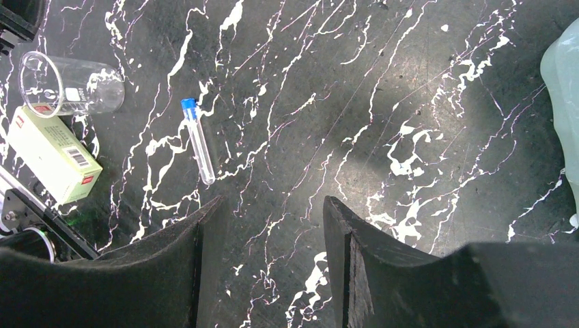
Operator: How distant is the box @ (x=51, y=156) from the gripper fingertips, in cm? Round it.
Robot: About 32 centimetres.
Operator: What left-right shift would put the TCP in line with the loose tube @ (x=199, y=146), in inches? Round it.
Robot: Looks like 3 inches to the left.
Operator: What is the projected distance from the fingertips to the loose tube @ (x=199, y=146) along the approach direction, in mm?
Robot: Roughly 122 millimetres ahead of the tips.
